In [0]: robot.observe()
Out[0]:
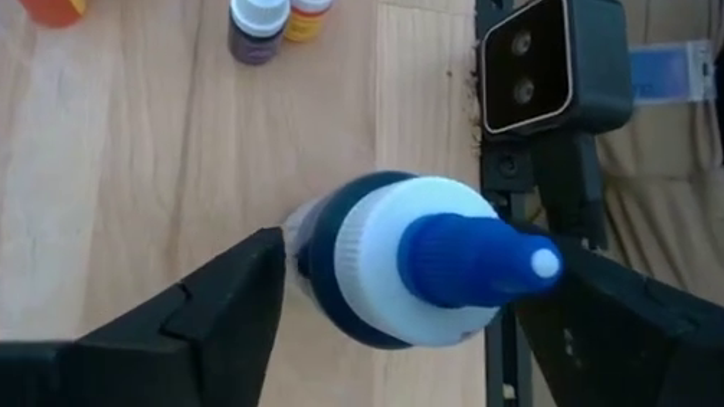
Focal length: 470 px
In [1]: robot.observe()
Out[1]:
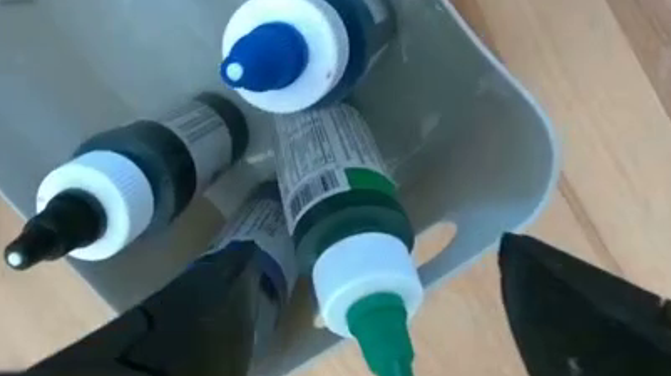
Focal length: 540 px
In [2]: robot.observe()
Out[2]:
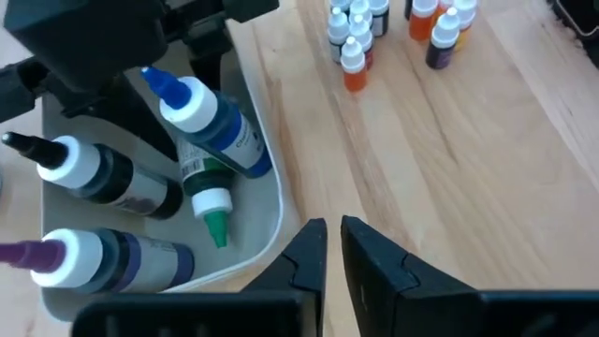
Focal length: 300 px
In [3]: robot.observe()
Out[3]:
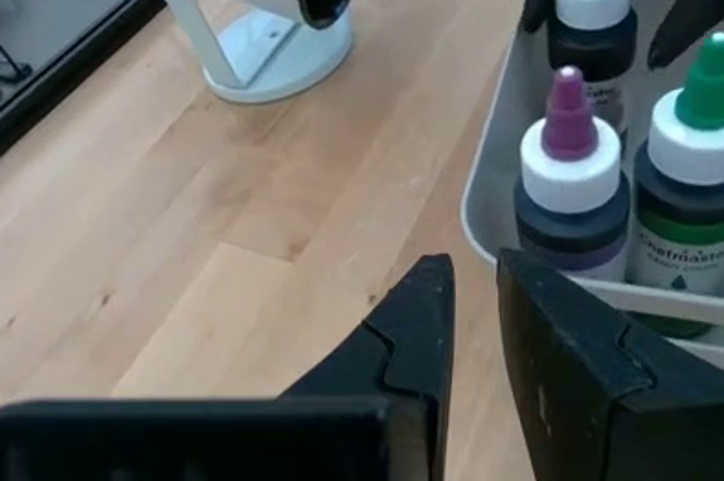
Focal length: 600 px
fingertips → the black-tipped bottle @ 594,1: 14 centimeters
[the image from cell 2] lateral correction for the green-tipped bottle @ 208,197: left
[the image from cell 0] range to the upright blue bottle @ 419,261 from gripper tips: 4 centimeters
